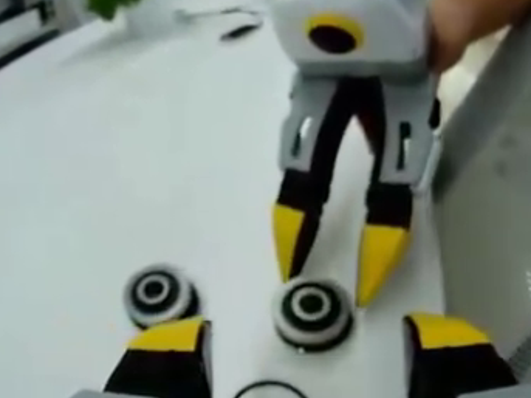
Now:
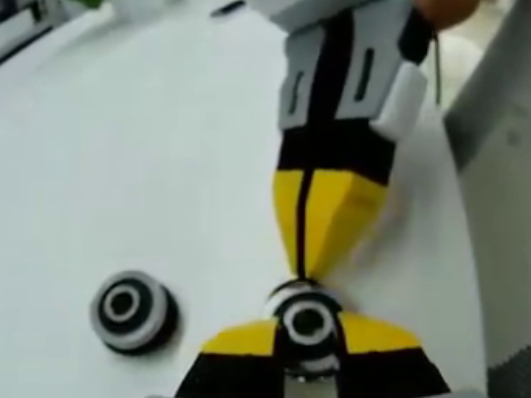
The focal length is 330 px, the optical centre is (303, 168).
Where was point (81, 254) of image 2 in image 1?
[107, 250]
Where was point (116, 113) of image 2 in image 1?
[135, 127]
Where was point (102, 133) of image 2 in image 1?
[122, 144]
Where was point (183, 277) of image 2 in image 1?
[202, 272]
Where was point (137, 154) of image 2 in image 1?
[156, 165]
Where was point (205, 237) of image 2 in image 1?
[221, 241]
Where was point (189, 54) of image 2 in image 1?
[201, 76]
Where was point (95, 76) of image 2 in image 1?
[110, 88]
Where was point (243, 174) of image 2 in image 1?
[254, 190]
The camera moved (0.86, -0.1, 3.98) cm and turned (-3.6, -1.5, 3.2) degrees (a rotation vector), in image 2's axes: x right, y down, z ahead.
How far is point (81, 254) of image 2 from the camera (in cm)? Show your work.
In image 1: (107, 250)
Lens distortion: too large to triangulate
Estimated depth ≈ 17.0 cm
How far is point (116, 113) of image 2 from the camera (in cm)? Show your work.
In image 1: (135, 127)
Lens distortion: too large to triangulate
Estimated depth ≈ 30.3 cm
